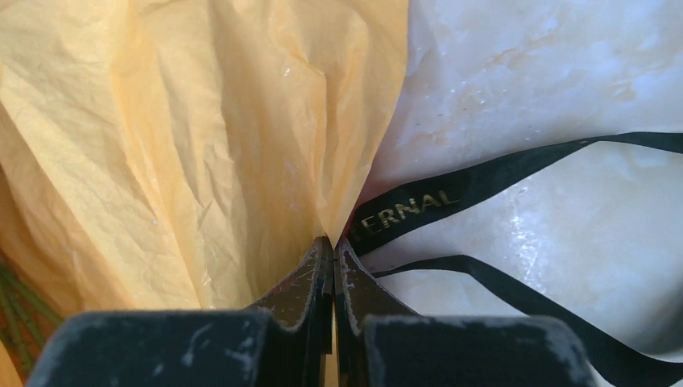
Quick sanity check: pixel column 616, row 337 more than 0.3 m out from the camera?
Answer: No
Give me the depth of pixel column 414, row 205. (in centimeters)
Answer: I'd estimate 16.0 cm.
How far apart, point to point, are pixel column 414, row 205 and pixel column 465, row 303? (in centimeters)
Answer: About 5.2 cm, straight-line.
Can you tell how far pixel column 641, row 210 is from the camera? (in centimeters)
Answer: 14.4 cm, roughly.
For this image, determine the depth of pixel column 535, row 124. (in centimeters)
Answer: About 15.0 cm from the camera.
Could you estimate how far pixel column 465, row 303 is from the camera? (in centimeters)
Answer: It's 16.3 cm away.
